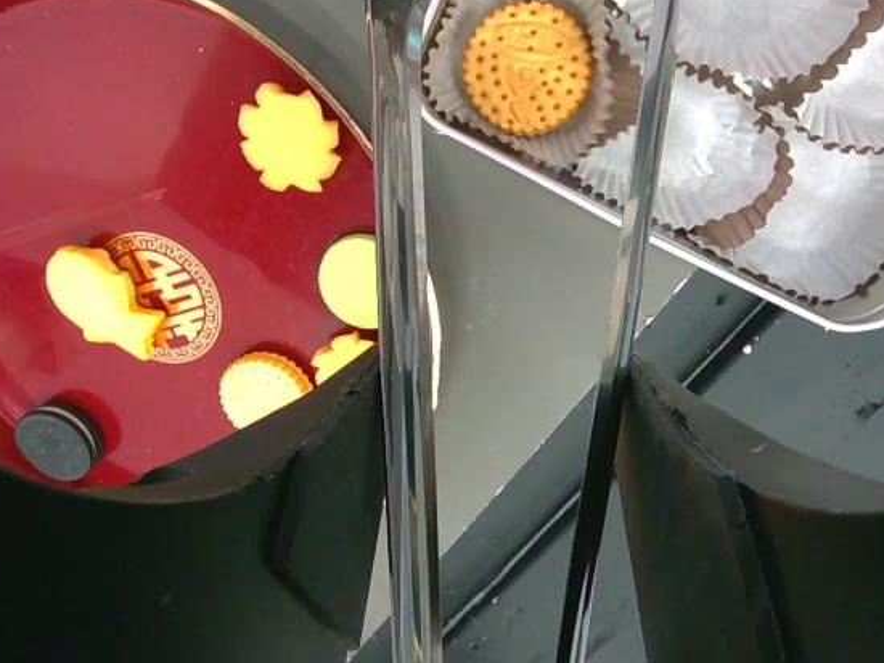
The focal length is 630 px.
With the red plate at pixel [114, 76] as the goal, is the required motion of the round orange cookie at pixel [529, 50] to the left or to the right in the image?
left

Which horizontal direction must the orange flower cookie at pixel [290, 144] itself travel to be centred in the picture?
right

Is the width of the round orange cookie at pixel [529, 50] over 11 centimeters? Return a boolean.
false

